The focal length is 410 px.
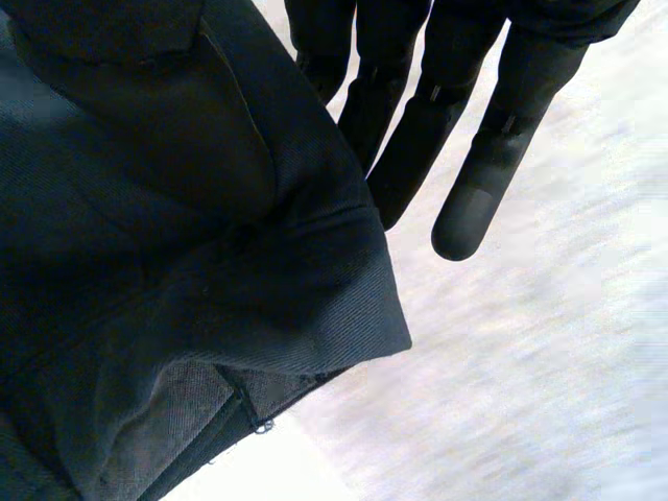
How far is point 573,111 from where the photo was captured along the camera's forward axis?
52.4 cm

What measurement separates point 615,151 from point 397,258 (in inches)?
12.10

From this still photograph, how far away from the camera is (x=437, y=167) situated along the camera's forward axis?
55.5cm

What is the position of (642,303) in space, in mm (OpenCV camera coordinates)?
(399, 72, 520)

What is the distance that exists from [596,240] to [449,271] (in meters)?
0.190

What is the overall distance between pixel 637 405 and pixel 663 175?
11.63 inches

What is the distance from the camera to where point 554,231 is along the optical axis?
1.753ft

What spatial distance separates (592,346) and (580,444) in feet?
0.436

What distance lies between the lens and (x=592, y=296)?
530mm

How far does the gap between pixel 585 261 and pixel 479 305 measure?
144mm

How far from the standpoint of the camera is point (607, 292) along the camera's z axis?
527mm

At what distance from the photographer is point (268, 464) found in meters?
0.549

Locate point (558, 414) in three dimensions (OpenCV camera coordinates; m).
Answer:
(0.305, 0.224, 0.543)

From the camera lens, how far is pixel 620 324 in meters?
0.526

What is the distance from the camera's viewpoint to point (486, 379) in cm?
55.7

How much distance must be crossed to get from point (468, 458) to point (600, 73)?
538 mm

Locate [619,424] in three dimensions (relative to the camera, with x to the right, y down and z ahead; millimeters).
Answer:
(377, 231, 531)

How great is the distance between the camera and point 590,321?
53.2 cm
